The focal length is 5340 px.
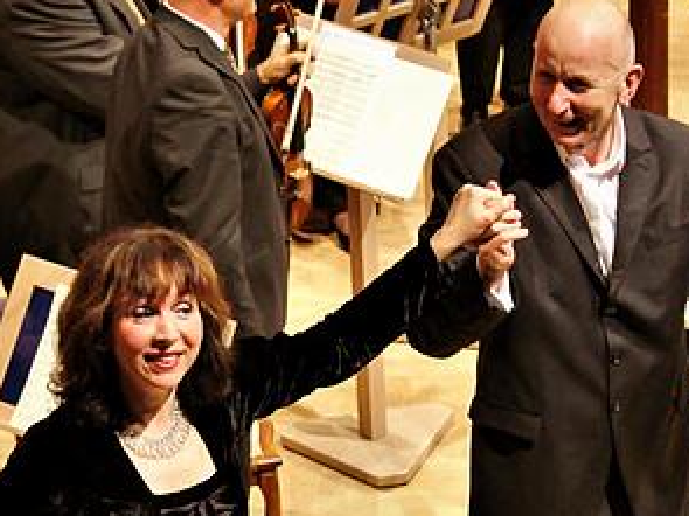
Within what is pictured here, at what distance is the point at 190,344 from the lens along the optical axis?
6.87 m

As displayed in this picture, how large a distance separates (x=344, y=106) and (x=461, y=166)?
7.67 ft

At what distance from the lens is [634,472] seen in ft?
26.8

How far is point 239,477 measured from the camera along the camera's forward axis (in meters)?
7.19

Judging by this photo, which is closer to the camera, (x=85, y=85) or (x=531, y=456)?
(x=531, y=456)

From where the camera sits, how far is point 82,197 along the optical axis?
10.3m

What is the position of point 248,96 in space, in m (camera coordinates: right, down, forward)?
(-0.16, -0.28, 9.20)

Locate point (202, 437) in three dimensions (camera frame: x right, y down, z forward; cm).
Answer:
(-19, 24, 712)

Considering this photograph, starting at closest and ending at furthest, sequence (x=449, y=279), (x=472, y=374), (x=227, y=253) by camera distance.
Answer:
(x=449, y=279), (x=227, y=253), (x=472, y=374)

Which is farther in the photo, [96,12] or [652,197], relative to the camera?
[96,12]

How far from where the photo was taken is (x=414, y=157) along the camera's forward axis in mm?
10328

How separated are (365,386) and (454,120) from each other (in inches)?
140

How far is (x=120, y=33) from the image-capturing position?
33.5ft

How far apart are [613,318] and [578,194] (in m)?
0.19

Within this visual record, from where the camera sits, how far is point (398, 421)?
11.9 meters

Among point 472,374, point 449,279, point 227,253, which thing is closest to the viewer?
point 449,279

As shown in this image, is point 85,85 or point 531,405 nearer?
point 531,405

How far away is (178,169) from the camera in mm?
8950

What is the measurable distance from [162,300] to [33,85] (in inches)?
135

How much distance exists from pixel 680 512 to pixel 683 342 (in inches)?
11.1

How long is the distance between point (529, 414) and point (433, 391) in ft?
13.4

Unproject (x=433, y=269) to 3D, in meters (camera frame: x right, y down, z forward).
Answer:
(0.12, 0.02, 7.44)

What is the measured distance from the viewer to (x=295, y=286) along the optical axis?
13284 mm
